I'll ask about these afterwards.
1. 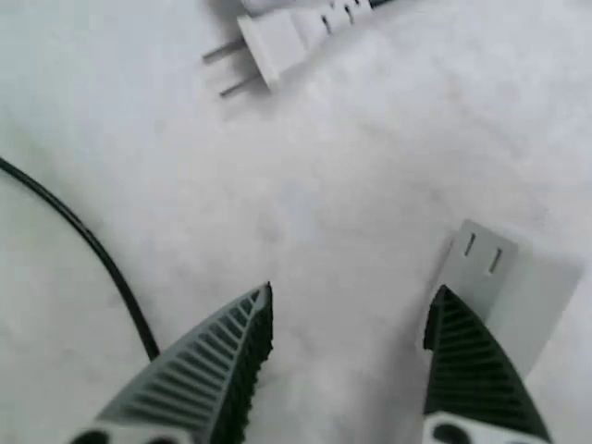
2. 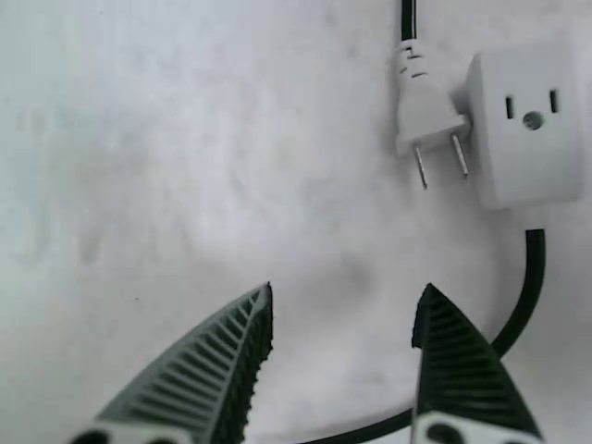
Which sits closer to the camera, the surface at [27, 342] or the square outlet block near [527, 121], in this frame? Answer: square outlet block near [527, 121]
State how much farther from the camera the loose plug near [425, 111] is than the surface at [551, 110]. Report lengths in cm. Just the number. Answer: 2.1
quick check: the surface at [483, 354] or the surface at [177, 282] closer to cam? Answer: surface at [483, 354]
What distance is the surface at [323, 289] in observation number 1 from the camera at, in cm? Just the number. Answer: 13.5
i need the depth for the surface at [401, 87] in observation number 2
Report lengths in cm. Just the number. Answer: 13.4
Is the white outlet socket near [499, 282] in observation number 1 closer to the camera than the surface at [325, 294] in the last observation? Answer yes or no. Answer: yes
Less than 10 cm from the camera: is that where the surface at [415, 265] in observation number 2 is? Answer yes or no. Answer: no
